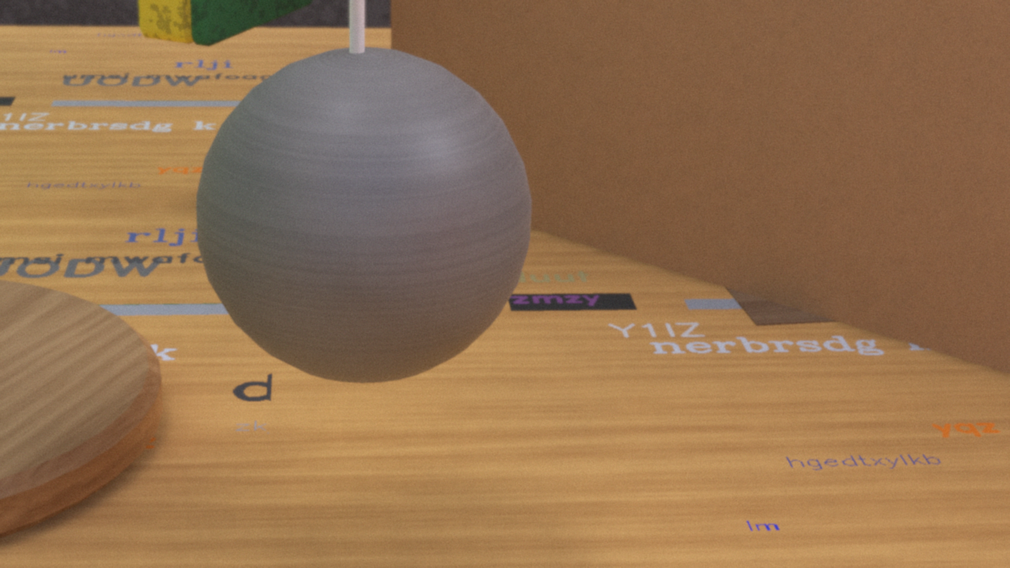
Between the spot at (365, 231) and the ball at (363, 215), the distance is 0.3 centimetres.
In the depth comparison of the ball at (363, 215) and the spot at (346, 406), the closer one is the ball at (363, 215).
From the lens, the spot at (310, 294) is about 32.3 centimetres away.
From the spot at (407, 56) to the spot at (310, 294) it is 5.3 centimetres.
Looking through the camera, the spot at (407, 56) is about 34.2 centimetres away.
The photo places the spot at (495, 9) at a depth of 55.1 centimetres.
Seen from the camera, the spot at (52, 271) lies at a depth of 52.1 centimetres.
The spot at (365, 231) appears at a camera distance of 31.9 centimetres.
